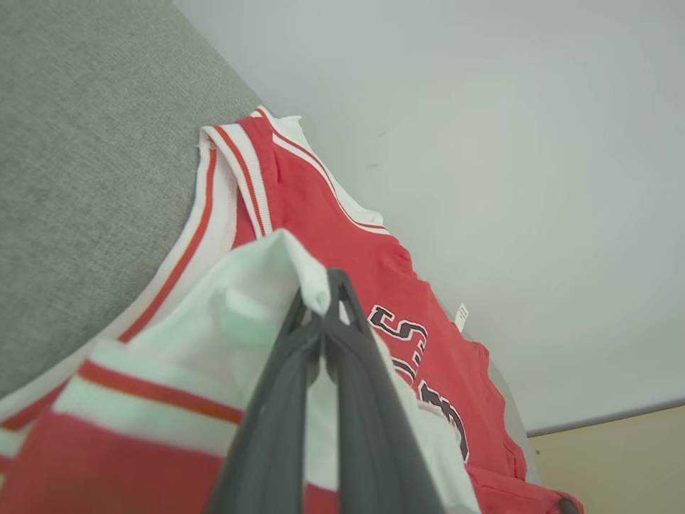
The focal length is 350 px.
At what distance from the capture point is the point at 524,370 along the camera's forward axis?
0.875 m

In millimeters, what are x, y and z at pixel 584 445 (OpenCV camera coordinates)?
(677, 525, 962)

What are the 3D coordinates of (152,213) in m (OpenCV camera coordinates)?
(-0.075, -0.017, 0.133)

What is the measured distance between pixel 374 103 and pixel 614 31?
11.03 inches

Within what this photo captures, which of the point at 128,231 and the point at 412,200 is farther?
the point at 412,200

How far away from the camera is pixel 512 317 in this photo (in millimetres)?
736

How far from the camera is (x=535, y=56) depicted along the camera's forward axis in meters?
0.424

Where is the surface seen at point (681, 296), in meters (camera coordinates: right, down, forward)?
(0.677, 0.079, 0.704)

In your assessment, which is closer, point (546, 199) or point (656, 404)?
point (546, 199)

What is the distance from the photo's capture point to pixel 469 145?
49.0cm

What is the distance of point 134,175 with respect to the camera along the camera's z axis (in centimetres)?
13.3

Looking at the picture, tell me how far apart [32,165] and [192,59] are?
0.157 m

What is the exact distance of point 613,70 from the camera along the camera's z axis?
436mm

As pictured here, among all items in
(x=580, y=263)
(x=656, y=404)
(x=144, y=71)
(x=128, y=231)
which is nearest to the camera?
(x=128, y=231)

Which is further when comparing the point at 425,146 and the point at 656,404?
the point at 656,404

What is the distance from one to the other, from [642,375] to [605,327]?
286mm

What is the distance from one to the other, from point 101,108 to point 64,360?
0.103m

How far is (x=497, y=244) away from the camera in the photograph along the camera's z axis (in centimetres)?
60.8

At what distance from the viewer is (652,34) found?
1.340 feet

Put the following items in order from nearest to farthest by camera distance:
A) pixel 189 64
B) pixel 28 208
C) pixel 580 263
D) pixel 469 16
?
pixel 28 208 → pixel 189 64 → pixel 469 16 → pixel 580 263

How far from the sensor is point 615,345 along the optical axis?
0.811 meters

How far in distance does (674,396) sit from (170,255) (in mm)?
1367

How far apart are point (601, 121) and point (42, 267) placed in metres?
0.605
